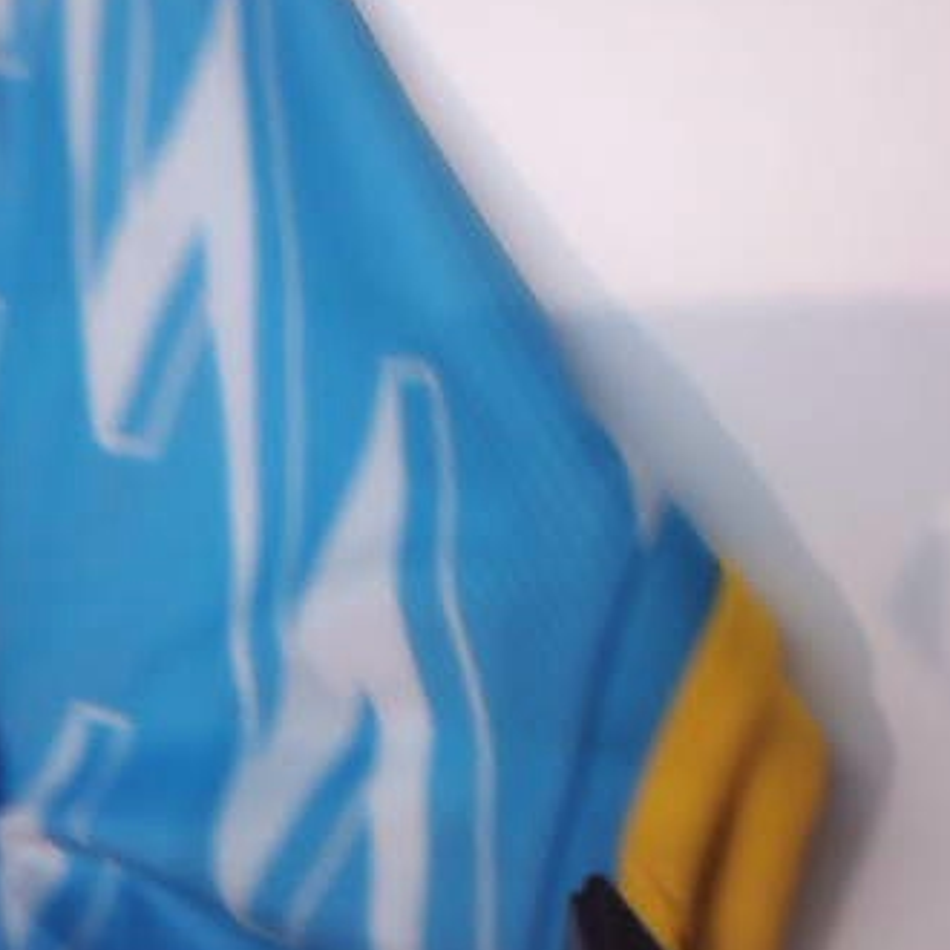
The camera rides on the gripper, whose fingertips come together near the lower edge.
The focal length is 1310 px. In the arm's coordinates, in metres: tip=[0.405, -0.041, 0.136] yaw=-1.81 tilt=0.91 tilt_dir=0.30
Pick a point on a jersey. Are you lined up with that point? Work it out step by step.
Jersey: at (335, 663)
Going straight down, the gripper lands at: (687, 825)
Offset right in the image ≈ -0.063 m
Offset up in the image ≈ 0.020 m
Image right, in the arm's axes = (cos(yaw), sin(yaw)) = (cos(-1.81), sin(-1.81)) = (-0.237, -0.972)
Image up, in the arm's axes = (-sin(yaw), cos(yaw)) = (0.972, -0.237)
Move = offset right × image right + offset up × image up = -0.063 × (-0.237, -0.972) + 0.020 × (0.972, -0.237) = (0.034, 0.056) m
Target = tip + move = (0.405, -0.041) + (0.034, 0.056) = (0.439, 0.015) m
Distance to move = √(0.034² + 0.056²) = 0.066 m
Lined up (within 0.02 m)? 0.066 ≥ 0.02, so no
